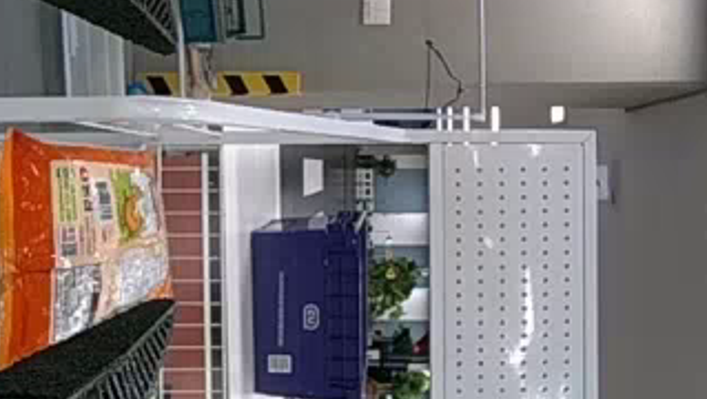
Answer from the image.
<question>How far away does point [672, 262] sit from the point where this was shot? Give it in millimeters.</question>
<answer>Its depth is about 2439 mm.</answer>
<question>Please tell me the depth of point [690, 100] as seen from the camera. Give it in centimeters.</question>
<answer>Estimated at 224.0 cm.</answer>
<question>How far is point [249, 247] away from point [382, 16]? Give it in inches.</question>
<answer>Around 50.4 in, point to point.</answer>
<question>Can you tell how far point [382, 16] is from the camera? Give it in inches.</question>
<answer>The camera is 84.3 in from point [382, 16].</answer>
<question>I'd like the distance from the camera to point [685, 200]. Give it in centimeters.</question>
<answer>Around 230.9 cm.</answer>
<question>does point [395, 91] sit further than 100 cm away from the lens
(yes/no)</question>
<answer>yes</answer>
